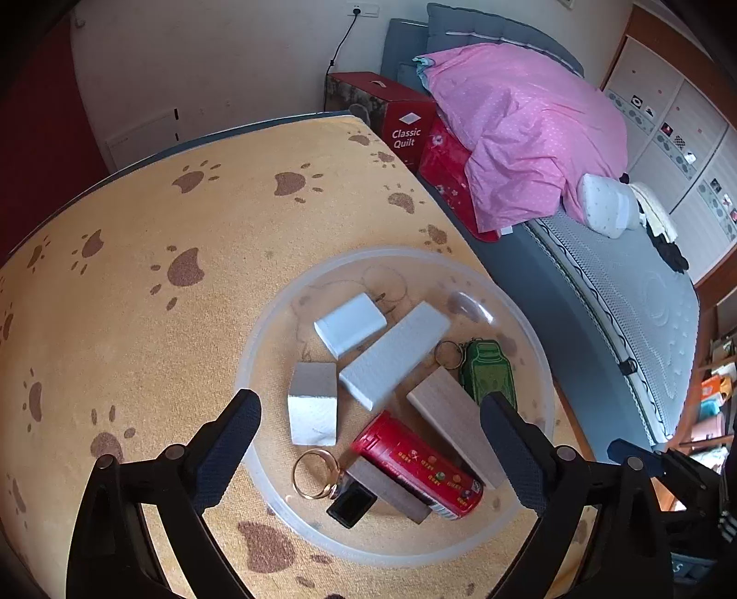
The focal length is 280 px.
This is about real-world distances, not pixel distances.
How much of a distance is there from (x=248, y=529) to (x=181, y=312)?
0.575ft

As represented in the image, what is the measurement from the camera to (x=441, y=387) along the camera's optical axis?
0.177 meters

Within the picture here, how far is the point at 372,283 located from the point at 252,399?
158mm

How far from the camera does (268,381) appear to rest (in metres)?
0.188

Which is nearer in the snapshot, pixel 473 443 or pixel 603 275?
pixel 473 443

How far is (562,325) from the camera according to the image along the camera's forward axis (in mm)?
898

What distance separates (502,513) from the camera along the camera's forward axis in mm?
142

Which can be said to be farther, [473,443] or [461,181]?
[461,181]

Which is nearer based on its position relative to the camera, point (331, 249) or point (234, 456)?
point (234, 456)

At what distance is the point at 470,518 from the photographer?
16.2 cm

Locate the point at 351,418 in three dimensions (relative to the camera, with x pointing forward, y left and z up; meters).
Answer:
(0.187, 0.012, -0.073)

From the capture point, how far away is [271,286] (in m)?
0.222

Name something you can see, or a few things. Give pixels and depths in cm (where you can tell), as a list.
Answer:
- clear round bowl [534,332]
- white block [394,353]: 19.4 cm

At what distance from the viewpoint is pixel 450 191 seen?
45.62 inches

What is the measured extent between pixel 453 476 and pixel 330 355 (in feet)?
0.394

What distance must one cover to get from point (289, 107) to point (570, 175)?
4.442 ft

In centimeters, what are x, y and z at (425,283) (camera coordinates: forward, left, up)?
(24.5, -5.0, 2.6)

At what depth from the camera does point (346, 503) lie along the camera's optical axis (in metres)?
0.140
